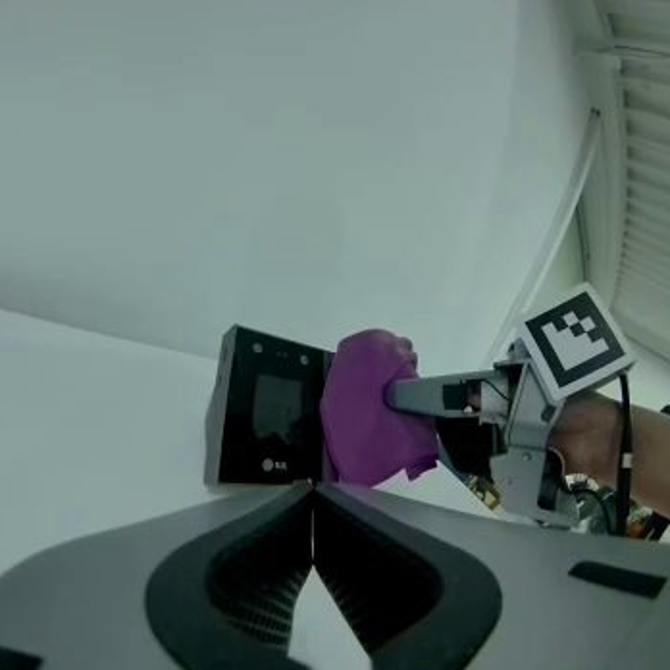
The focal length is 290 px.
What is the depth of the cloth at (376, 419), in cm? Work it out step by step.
True span: about 13.7 cm
Opposite edges: (360, 334), (388, 478)
Span in pixels = sqrt((388 - 360)^2 + (478 - 334)^2) = 147 px
Depth = focal length * true span / span in pixels = 290 * 13.7 / 147 = 27.0 cm
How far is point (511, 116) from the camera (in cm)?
65.8
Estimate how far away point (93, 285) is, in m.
0.378
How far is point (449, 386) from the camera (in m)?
0.219
